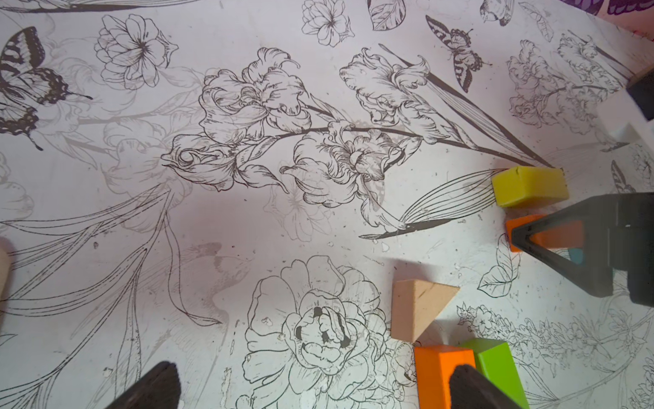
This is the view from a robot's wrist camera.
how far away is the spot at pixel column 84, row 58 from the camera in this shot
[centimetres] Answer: Approx. 20.6 cm.
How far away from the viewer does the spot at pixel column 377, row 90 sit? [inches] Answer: Approx. 11.4 in.
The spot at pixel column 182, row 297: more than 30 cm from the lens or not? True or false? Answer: False.
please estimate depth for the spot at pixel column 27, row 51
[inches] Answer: Approx. 7.7 in.
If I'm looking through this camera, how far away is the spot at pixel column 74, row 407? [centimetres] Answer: Approx. 14.8 cm.
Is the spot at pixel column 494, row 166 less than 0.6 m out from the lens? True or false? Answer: True.
